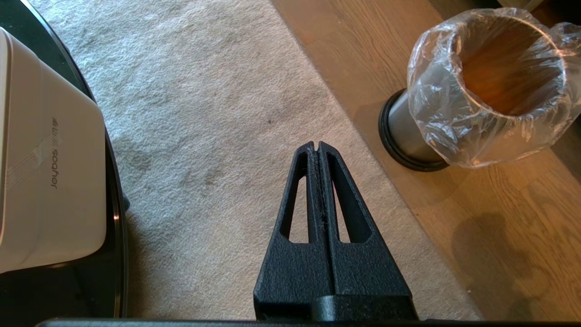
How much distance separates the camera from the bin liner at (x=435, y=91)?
49 cm
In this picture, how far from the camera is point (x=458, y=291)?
68 cm
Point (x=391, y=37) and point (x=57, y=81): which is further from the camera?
point (x=391, y=37)
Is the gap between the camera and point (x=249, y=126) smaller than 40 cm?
no
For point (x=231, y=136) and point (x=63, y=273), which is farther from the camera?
point (x=231, y=136)
